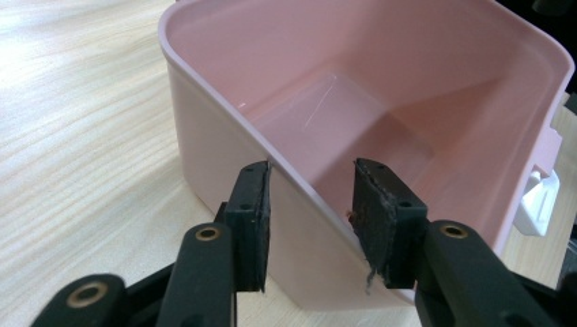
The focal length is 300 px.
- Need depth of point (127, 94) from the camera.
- 24.8 cm
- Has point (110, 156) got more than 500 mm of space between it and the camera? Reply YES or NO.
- NO
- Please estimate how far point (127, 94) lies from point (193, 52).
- 10.8 cm
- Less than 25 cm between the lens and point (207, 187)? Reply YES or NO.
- YES
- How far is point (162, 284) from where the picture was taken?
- 6.6 cm
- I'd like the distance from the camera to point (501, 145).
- 19.4 cm
